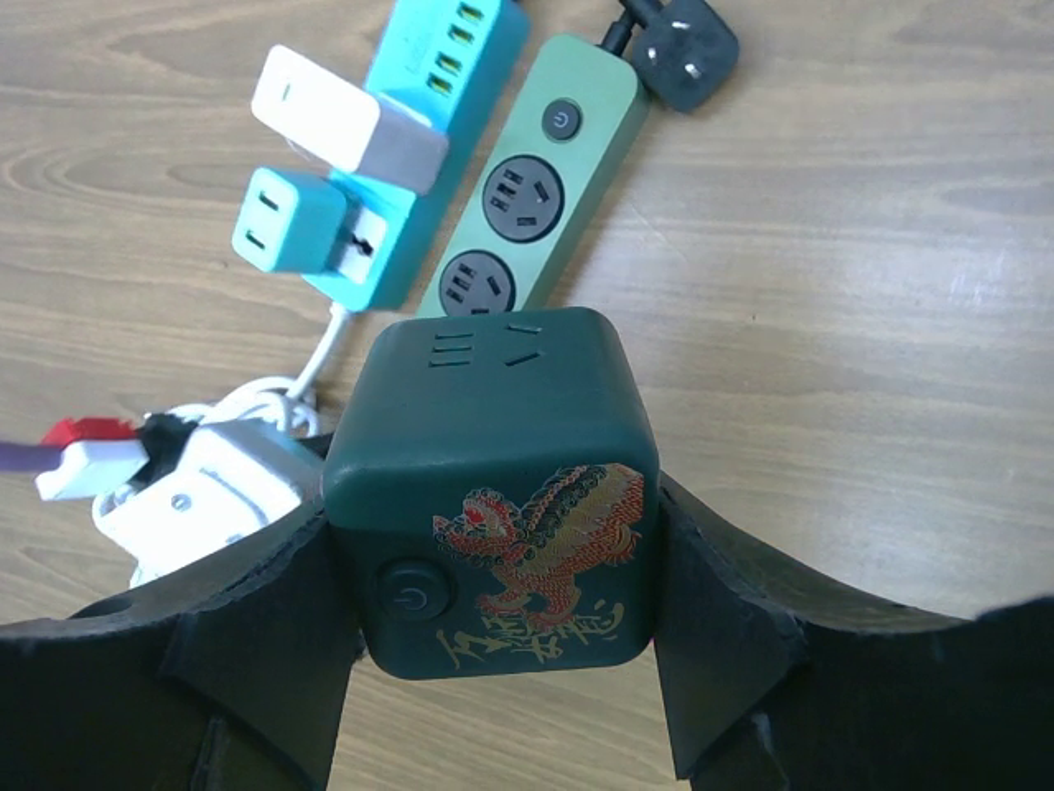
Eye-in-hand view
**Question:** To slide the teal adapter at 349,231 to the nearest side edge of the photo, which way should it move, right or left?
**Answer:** Left.

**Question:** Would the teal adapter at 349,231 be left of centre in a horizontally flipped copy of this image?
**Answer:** No.

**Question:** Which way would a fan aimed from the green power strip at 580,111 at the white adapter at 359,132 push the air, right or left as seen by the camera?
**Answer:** Left.

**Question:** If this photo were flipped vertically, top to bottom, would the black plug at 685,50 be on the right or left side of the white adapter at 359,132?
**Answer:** Right.

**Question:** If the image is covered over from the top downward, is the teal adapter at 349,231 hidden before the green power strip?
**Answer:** No.

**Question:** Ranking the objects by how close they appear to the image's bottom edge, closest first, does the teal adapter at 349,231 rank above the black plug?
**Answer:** Yes.

